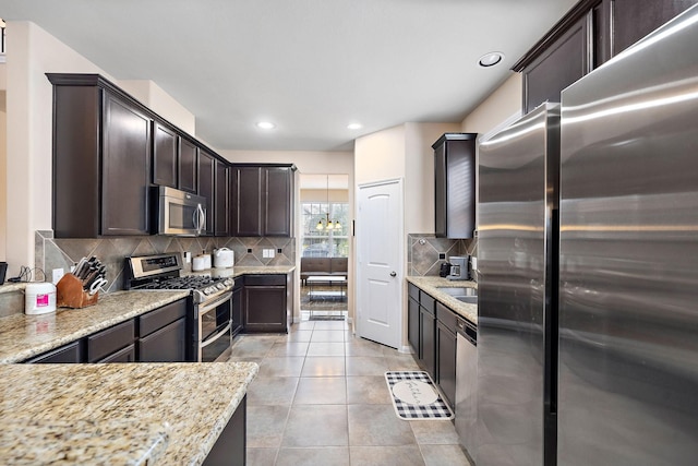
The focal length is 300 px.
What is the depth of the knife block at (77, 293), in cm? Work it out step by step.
Opposite edges: (56, 294), (98, 294)
Actual size ≈ 26.5 cm
Apparent size = 98 - 56 = 42 px
Distance from the camera = focal length · actual size / apparent size = 300 · 26.5 / 42 = 189.3 cm
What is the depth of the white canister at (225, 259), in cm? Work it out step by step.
Opposite edges: (213, 257), (234, 257)
Actual size ≈ 30.9 cm
Apparent size = 234 - 213 = 21 px
Distance from the camera = focal length · actual size / apparent size = 300 · 30.9 / 21 = 441.4 cm
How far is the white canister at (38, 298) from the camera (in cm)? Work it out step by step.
Opposite edges: (40, 282), (40, 314)
Actual size ≈ 18.6 cm
Apparent size = 314 - 282 = 32 px
Distance from the camera = focal length · actual size / apparent size = 300 · 18.6 / 32 = 174.4 cm
